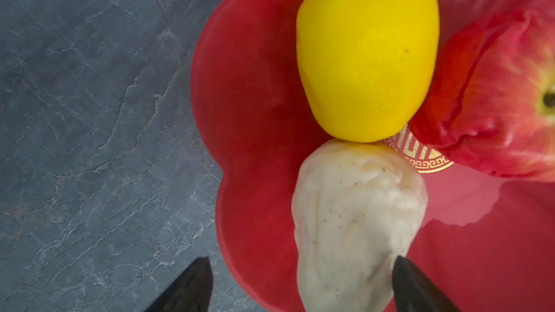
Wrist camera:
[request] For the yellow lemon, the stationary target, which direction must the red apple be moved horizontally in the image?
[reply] Left
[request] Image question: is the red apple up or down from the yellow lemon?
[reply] Down
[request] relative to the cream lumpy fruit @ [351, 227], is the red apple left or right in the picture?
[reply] Right
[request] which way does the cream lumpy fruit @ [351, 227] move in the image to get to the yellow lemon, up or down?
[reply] Up
